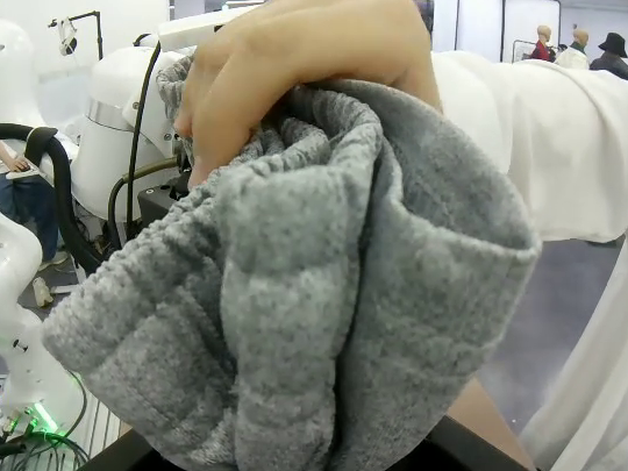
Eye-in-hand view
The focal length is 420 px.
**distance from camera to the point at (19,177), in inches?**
84.5 inches

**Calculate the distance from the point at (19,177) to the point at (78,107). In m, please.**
0.576 metres

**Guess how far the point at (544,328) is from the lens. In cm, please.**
199.0 centimetres

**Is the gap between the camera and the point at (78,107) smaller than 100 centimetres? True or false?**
false

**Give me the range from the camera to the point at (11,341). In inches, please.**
22.6 inches

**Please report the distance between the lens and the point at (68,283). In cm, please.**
245.8 centimetres

